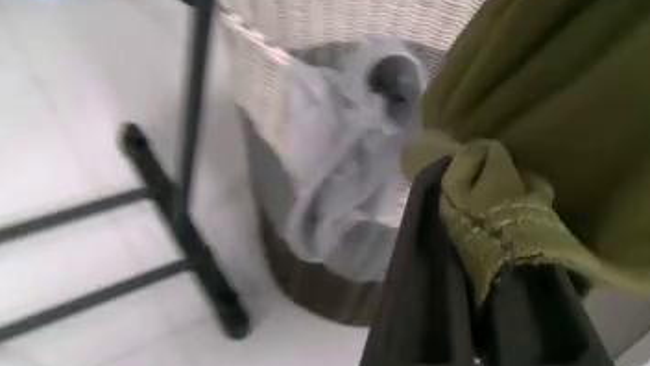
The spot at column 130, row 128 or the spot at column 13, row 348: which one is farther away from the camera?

The spot at column 130, row 128

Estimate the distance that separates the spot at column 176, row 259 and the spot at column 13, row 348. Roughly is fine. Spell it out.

Nine inches

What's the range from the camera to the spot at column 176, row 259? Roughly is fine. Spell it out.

Thirty-eight inches

